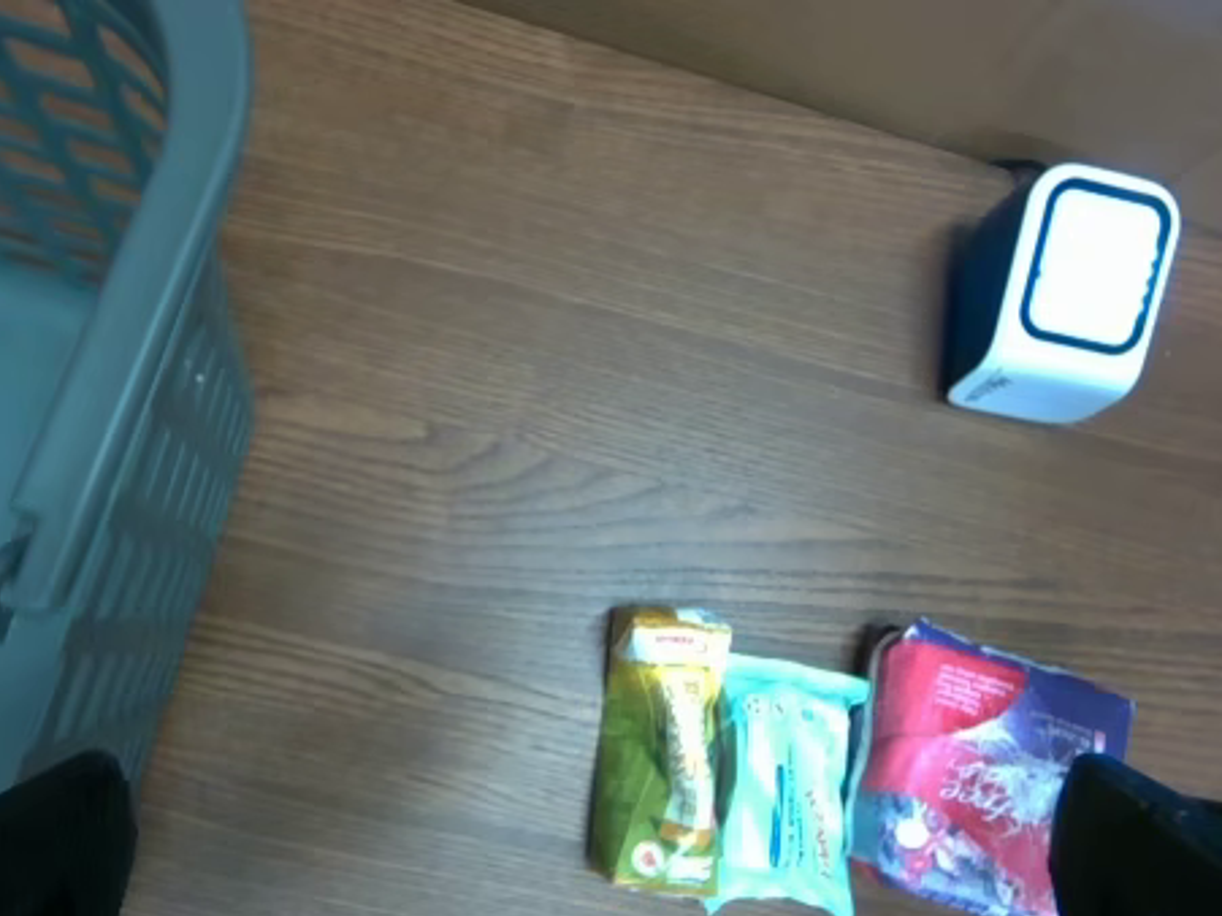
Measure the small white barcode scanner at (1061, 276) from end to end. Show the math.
Actual span ≈ 13.6 cm
Edge pixels: (1027, 417), (1089, 167)
Apparent span = √((1089 - 1027)² + (417 - 167)²) = 258 px
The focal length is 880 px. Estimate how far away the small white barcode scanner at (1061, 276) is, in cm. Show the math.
Distance from the camera = focal length · actual span / apparent span = 880 · 13.6 / 258 = 46.4 cm
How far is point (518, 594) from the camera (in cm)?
46.5
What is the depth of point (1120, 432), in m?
0.535
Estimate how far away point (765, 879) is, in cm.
43.3
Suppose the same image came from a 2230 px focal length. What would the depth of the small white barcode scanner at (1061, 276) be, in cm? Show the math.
Distance from the camera = focal length · actual span / apparent span = 2230 · 13.6 / 258 = 117.6 cm
